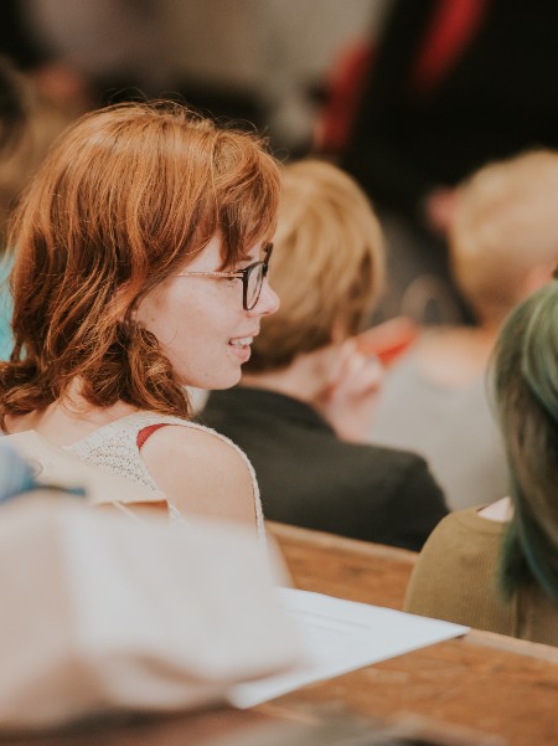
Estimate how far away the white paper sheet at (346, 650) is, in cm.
300.0
